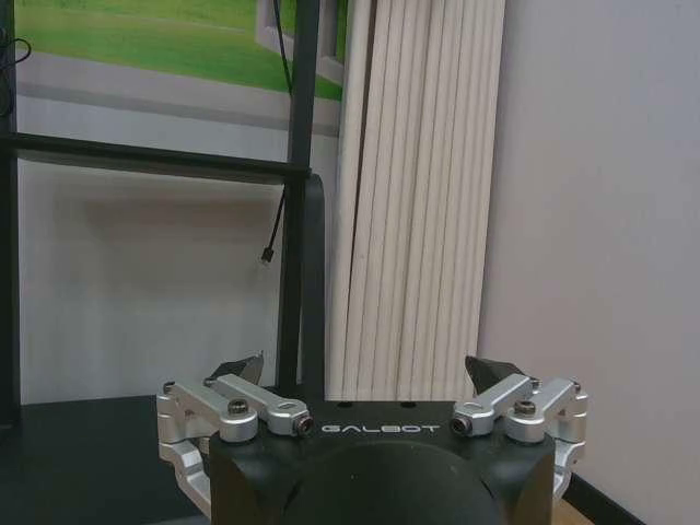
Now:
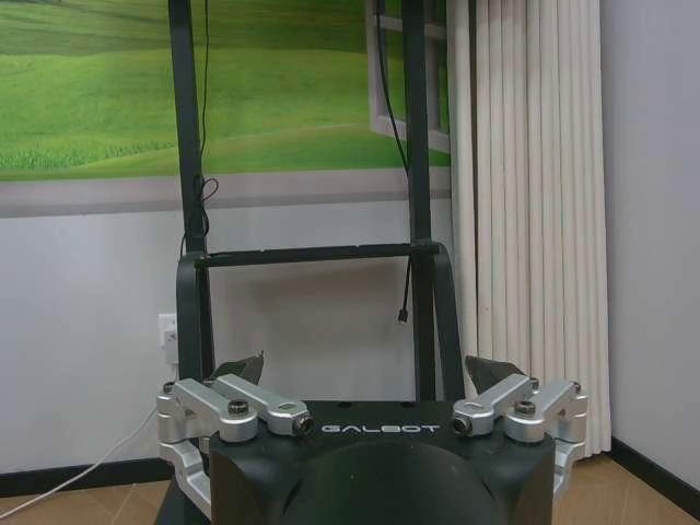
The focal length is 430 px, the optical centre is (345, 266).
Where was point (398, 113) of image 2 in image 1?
[287, 27]
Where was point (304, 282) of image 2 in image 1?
[155, 208]
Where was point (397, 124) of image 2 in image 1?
[285, 40]
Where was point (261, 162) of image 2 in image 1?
[111, 51]
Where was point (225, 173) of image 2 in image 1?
[57, 54]
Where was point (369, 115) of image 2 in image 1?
[255, 22]
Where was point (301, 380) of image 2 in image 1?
[141, 325]
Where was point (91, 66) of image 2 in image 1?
out of view
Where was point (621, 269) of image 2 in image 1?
[500, 231]
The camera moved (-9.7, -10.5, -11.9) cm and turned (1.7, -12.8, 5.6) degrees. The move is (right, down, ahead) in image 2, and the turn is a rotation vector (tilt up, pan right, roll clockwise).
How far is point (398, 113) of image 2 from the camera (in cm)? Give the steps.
In image 1: (287, 27)
Lens distortion: small
With the camera's turn undone = (287, 27) rotated by (-1.7, 12.8, -5.6) degrees = (362, 48)
Shift in y = 48 - 113 = -65 px
Pixels from centre = 48 - 266 = -218 px
Depth = (focal length * move down - pixels from centre * move ahead) / shift = (430 * (-10.5) - (-218) * (-11.9)) / (-65) = (-4515 - 2594.2) / (-65) = -7109.2 / (-65) = 109.4 cm
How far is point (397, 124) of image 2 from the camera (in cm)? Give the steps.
In image 1: (285, 40)
Lens distortion: small
With the camera's turn undone = (285, 40) rotated by (-1.7, 12.8, -5.6) degrees = (361, 61)
Shift in y = 61 - 124 = -63 px
Pixels from centre = 61 - 266 = -205 px
Depth = (focal length * move down - pixels from centre * move ahead) / shift = (430 * (-10.5) - (-205) * (-11.9)) / (-63) = (-4515 - 2439.5) / (-63) = -6954.5 / (-63) = 110.4 cm
